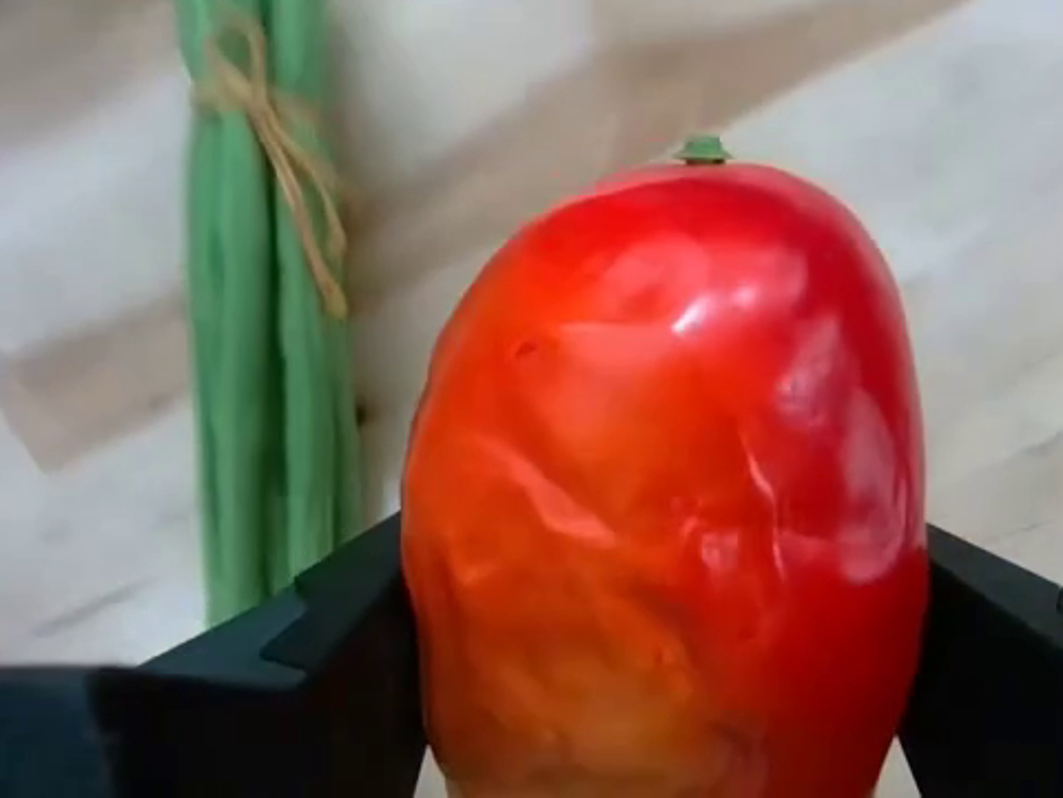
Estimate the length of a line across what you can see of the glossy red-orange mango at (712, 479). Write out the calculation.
Physical size ~ 5.6 cm
Opposite edges: (404, 479), (922, 479)
Size in pixels = 922 - 404 = 518 px
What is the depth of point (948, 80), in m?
0.138
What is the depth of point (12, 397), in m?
0.146
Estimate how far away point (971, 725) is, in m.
0.073
